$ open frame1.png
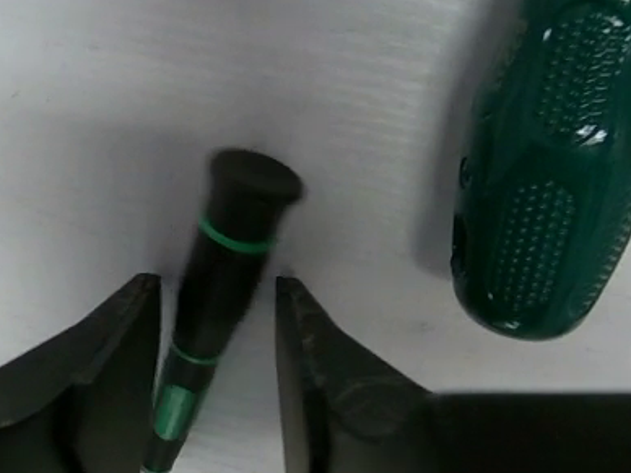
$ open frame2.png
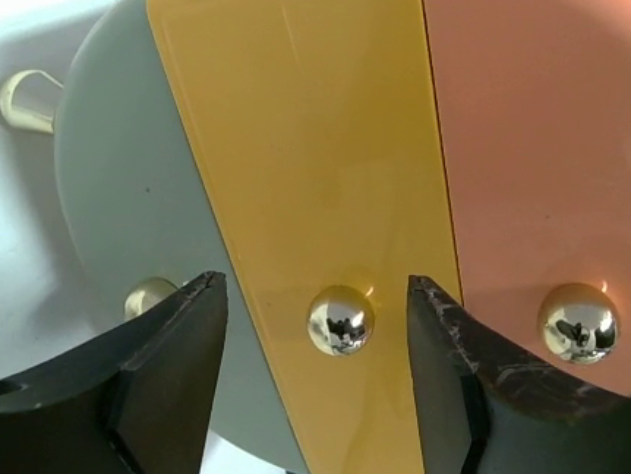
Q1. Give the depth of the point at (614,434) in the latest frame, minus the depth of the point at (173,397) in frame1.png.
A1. -0.119 metres

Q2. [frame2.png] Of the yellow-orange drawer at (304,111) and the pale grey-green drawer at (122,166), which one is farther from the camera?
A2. The pale grey-green drawer

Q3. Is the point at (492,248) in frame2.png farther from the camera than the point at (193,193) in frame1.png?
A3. Yes

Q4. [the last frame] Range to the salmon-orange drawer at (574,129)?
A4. Approx. 0.144 metres

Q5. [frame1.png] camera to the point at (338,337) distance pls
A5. Approx. 0.109 metres

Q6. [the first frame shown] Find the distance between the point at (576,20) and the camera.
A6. Approx. 0.100 metres

